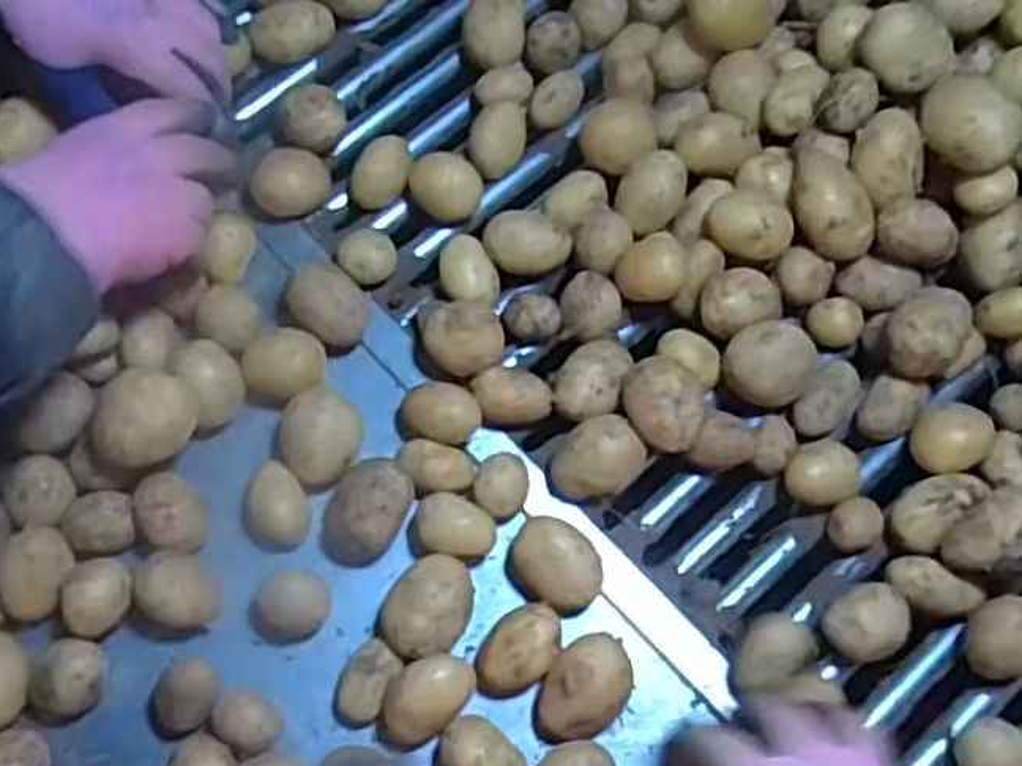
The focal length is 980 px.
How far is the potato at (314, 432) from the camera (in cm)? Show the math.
Endpoints: (348, 400), (288, 469)
Physical size ≈ 5.1 cm
Apparent size = √((348 − 288)² + (469 − 400)²) = 91 px
Depth = focal length × physical size / apparent size = 980 × 5.1 / 91 = 54.9 cm
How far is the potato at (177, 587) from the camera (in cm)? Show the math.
Endpoints: (133, 591), (220, 592)
Physical size ≈ 4.7 cm
Apparent size = √((220 − 133)² + (592 − 591)²) = 87 px
Depth = focal length × physical size / apparent size = 980 × 4.7 / 87 = 52.9 cm
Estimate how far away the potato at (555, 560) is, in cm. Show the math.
Endpoints: (511, 543), (601, 591)
Physical size ≈ 5.6 cm
Apparent size = √((601 − 511)² + (591 − 543)²) = 102 px
Depth = focal length × physical size / apparent size = 980 × 5.6 / 102 = 53.8 cm
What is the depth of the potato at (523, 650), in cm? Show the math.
Endpoints: (550, 607), (487, 696)
Physical size ≈ 5.7 cm
Apparent size = √((550 − 487)² + (696 − 607)²) = 109 px
Depth = focal length × physical size / apparent size = 980 × 5.7 / 109 = 51.2 cm
